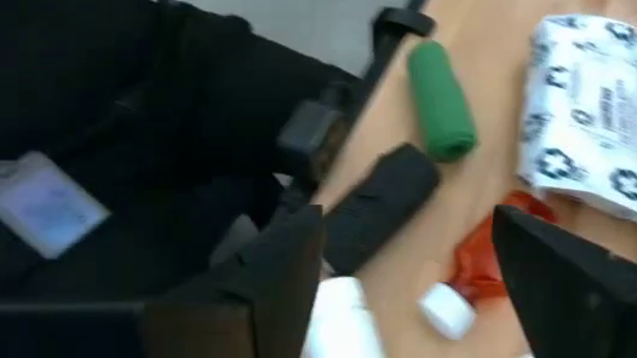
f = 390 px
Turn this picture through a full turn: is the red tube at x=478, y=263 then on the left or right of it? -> Right.
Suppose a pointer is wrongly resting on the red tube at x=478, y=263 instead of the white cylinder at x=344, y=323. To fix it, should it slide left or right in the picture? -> Left.
